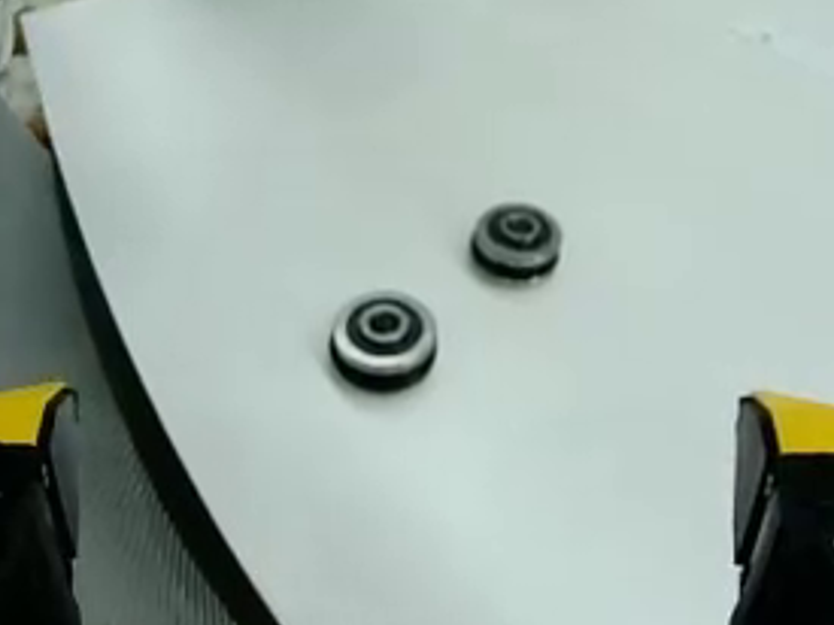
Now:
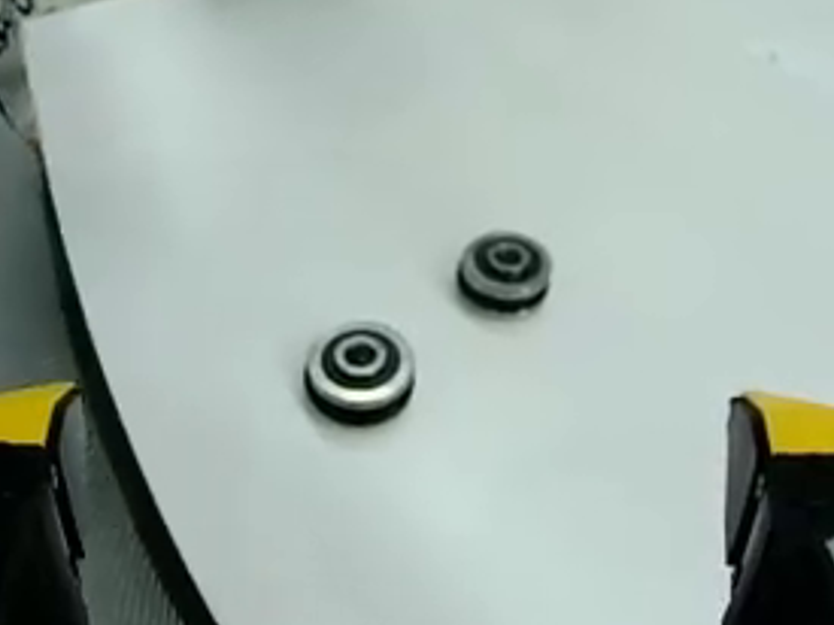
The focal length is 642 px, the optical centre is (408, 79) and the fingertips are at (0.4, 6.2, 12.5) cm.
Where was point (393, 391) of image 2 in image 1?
[416, 358]
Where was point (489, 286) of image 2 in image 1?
[502, 255]
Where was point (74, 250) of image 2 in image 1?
[89, 235]
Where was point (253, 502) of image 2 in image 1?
[284, 469]
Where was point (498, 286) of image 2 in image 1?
[511, 254]
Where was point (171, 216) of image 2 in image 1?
[185, 199]
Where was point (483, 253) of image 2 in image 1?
[496, 223]
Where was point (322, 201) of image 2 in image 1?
[334, 179]
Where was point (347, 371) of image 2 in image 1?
[371, 338]
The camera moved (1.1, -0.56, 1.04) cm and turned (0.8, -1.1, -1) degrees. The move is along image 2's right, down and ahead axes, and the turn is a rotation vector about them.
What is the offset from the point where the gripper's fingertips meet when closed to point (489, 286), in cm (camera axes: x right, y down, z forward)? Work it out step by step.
In image 1: (502, 255)
Lens distortion: small
Corrected for the turn = (502, 255) rotated by (-0.8, 1.1, 1) degrees = (512, 267)
Shift in x = 512 − 489 = 23 px
Pixels from centre = 512 − 408 = 104 px
Depth = (focal length × move right − pixels from centre × move ahead) ÷ shift = (642 × 1.1 − 104 × 1.04) ÷ 23 = (706.2 − 108.16) ÷ 23 = 598.04 ÷ 23 = 26.0 cm
Right of the camera ≈ 3.4 cm
Down from the camera ≈ 8.8 cm
From the fingertips = (right, down, depth) − fingertips = (3.4, 8.8, 26.0) − (0.4, 6.2, 12.5) = (3.0, 2.6, 13.5) cm
Between the fingers? no
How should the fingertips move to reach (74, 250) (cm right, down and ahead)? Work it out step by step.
In image 1: (89, 235)
Lens distortion: too large to triangulate
Depth by eye ≈ 29.6 cm
Right of the camera ≈ -17.5 cm
Down from the camera ≈ 9.0 cm
From the fingertips = (right, down, depth) − fingertips = (-17.5, 9.0, 29.6) − (0.4, 6.2, 12.5) = (-17.9, 2.8, 17.1) cm
Between the fingers? no
